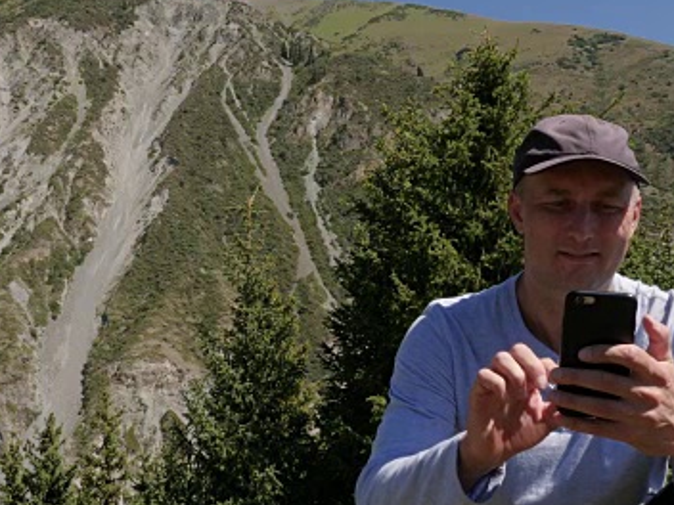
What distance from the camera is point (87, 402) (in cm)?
7654

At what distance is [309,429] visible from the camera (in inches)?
624

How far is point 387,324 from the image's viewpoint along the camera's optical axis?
13.8m

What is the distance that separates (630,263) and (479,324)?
9610 millimetres

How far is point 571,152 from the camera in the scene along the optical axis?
2293 mm

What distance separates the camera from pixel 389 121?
14.4 meters

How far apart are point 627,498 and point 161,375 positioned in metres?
80.1

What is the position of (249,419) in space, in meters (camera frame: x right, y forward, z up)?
(-1.83, 15.29, -3.50)

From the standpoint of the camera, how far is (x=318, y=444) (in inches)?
601

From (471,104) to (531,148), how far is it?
10729 mm

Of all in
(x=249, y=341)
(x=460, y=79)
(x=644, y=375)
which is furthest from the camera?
(x=249, y=341)

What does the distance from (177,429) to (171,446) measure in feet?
1.59

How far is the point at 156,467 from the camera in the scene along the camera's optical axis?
19831 mm

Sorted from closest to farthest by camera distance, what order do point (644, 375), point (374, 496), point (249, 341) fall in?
point (644, 375) < point (374, 496) < point (249, 341)

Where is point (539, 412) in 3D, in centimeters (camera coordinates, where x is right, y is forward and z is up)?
(51, 189, -41)

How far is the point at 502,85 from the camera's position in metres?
13.5

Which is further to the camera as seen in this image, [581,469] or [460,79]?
[460,79]

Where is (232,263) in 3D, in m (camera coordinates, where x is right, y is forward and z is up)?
(-2.54, 17.60, -0.25)

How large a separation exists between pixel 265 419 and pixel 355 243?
168 inches

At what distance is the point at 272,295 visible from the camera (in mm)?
17155

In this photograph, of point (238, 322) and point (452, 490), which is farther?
point (238, 322)

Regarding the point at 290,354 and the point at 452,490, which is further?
the point at 290,354

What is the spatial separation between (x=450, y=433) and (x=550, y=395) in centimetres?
56
